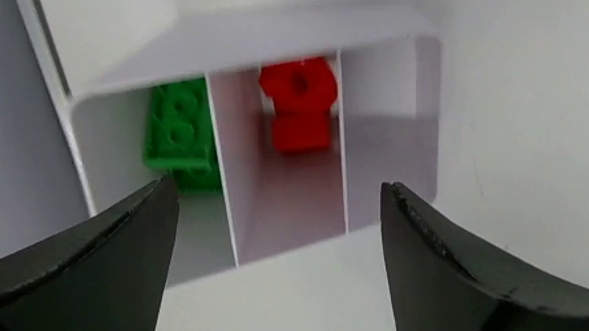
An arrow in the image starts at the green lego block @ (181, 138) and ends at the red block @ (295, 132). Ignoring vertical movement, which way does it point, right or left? Right
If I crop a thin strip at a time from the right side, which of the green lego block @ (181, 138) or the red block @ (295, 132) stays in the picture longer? The green lego block
